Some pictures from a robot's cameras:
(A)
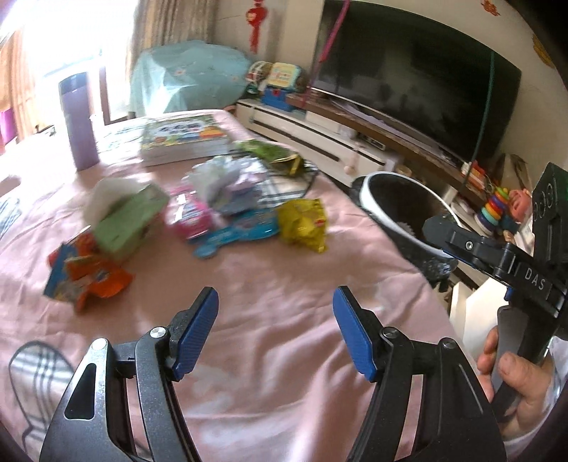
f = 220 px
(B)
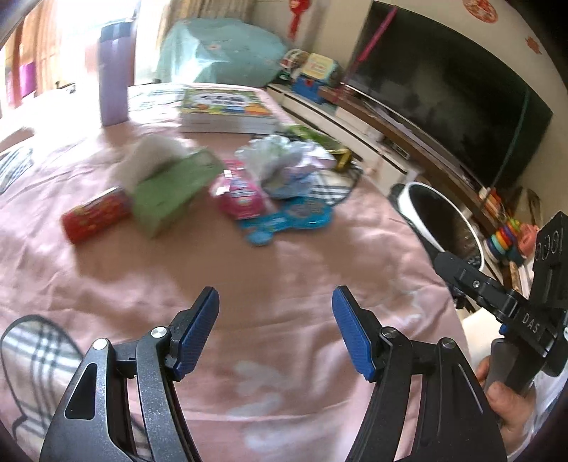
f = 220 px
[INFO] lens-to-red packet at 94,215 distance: 0.14 metres
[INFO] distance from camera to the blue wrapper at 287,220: 0.21 metres
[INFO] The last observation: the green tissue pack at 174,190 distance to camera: 0.15 metres
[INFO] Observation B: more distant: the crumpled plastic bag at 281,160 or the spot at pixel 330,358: the crumpled plastic bag at 281,160
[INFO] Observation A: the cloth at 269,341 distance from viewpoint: 0.16 metres
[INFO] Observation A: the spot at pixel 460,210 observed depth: 0.78 metres
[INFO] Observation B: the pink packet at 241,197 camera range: 0.20 metres
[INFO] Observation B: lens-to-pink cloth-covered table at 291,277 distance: 0.18 metres
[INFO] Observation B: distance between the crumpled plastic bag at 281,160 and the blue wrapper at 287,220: 0.06 metres
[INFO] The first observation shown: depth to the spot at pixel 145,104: 1.42 metres
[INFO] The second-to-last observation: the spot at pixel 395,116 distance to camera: 0.96 metres
